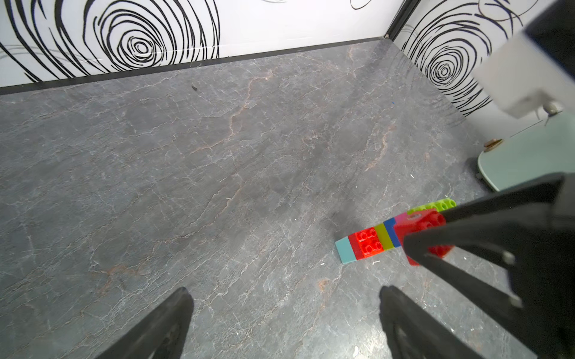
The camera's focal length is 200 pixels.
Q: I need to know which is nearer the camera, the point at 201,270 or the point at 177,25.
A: point at 201,270
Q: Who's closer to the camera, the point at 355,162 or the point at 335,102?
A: point at 355,162
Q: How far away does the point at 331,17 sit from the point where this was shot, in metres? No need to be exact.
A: 0.53
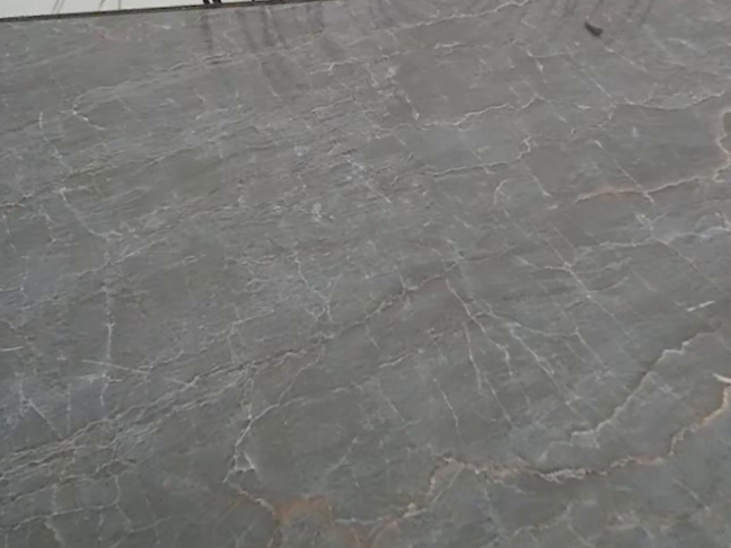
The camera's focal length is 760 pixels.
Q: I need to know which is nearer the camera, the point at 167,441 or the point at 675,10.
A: point at 167,441
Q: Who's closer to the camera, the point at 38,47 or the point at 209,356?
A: point at 209,356
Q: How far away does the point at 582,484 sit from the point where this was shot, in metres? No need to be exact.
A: 0.24
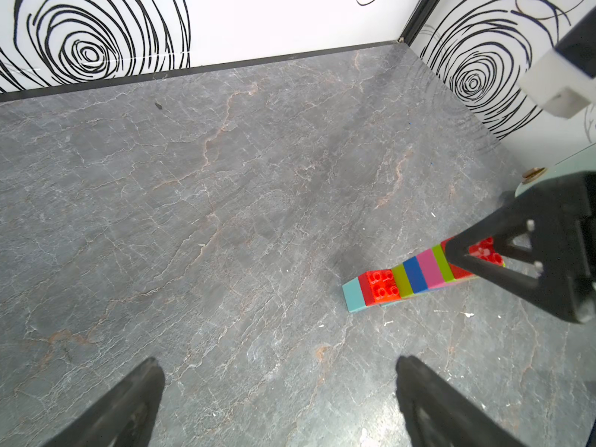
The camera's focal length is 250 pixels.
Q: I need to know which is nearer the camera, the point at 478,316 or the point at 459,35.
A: point at 478,316
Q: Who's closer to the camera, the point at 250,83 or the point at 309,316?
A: point at 309,316
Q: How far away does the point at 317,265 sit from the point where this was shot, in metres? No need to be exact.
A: 0.33
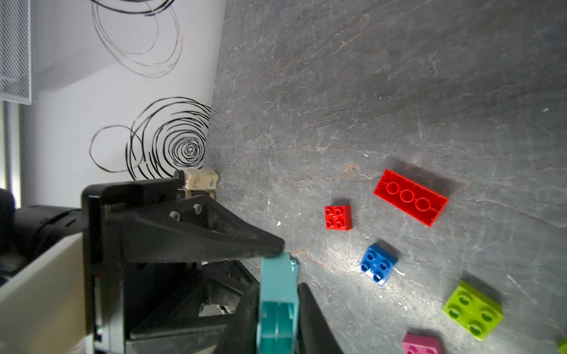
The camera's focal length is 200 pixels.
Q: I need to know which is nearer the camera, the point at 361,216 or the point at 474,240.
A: point at 474,240
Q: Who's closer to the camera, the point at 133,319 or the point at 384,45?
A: point at 133,319
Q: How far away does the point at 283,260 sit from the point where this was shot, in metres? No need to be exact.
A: 0.10
